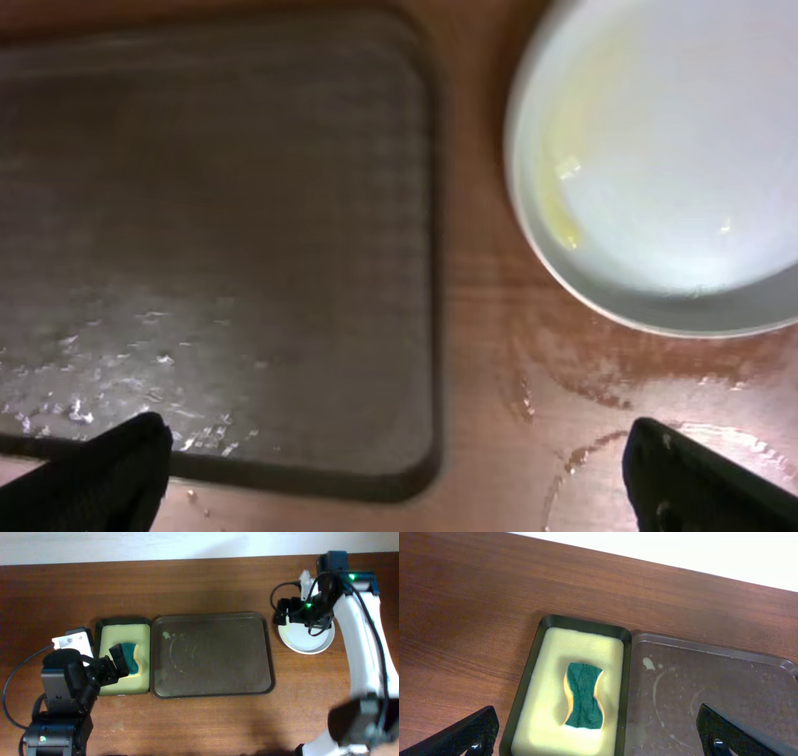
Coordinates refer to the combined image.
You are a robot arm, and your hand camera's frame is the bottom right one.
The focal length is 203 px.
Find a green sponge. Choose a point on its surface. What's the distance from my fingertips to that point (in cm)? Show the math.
Where the fingertips would meet: pixel (597, 715), depth ≈ 9.5 cm
Green sponge: pixel (585, 694), depth ≈ 35.8 cm
Ahead = object depth - fingertip depth = 35.8 - 9.5 = 26.3 cm
Right of the fingertips ≈ -2.4 cm
Down from the fingertips ≈ 5.5 cm
Distance = sqrt(ahead^2 + right^2 + down^2) = sqrt(26.3^2 + (-2.4)^2 + 5.5^2) = 27.0 cm
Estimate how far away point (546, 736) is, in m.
0.34
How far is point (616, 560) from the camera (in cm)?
58.7
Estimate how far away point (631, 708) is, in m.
0.39
